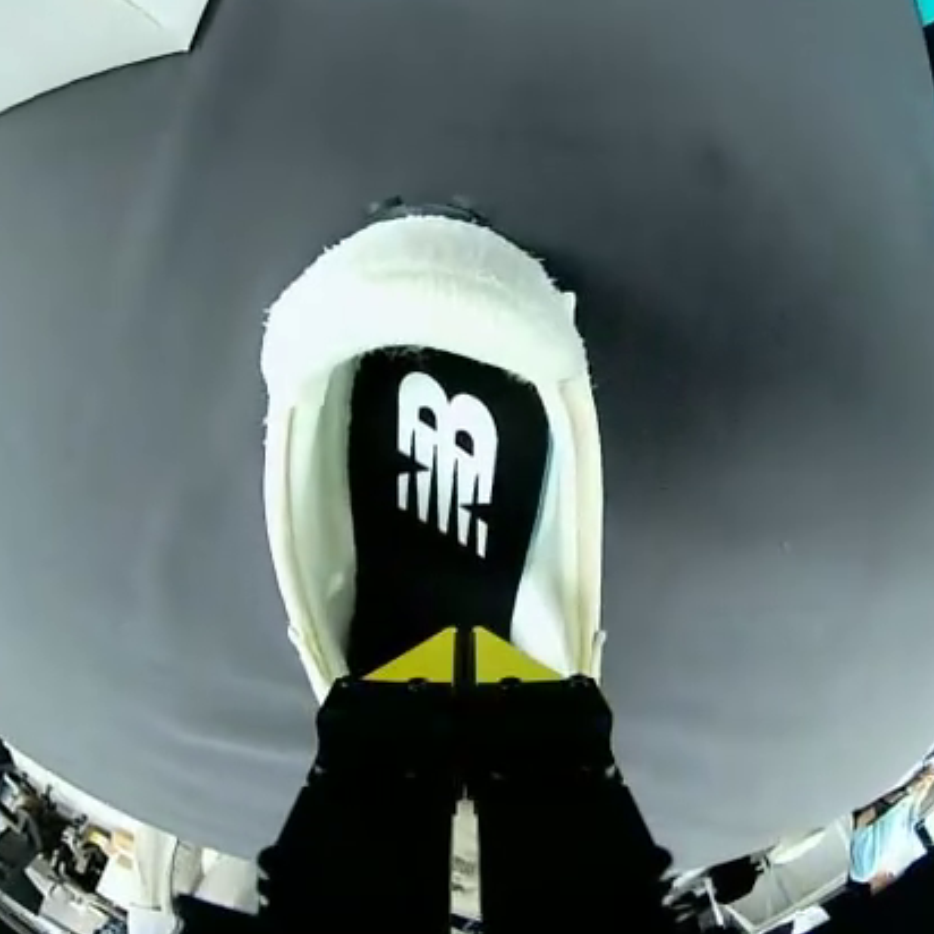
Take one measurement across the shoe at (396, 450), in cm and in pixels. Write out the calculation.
Actual span ≈ 7.1 cm
Endpoints: (266, 462), (598, 434)
Apparent span = √((598 - 266)² + (462 - 434)²) = 333 px
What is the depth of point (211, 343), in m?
0.163
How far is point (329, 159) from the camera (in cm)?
14.2
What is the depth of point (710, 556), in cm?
20.2
